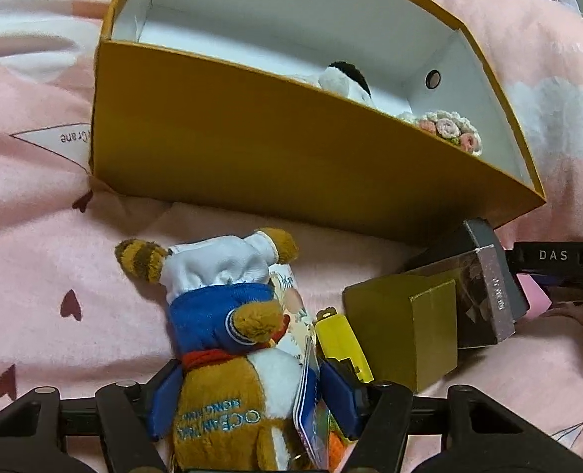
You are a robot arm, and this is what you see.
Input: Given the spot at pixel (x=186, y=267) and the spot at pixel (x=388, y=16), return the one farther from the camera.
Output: the spot at pixel (x=388, y=16)
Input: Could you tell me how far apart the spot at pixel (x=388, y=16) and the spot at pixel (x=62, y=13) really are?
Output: 28.5 cm
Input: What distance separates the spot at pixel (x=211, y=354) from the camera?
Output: 12.6 cm
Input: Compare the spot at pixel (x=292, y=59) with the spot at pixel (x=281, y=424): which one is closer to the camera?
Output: the spot at pixel (x=281, y=424)
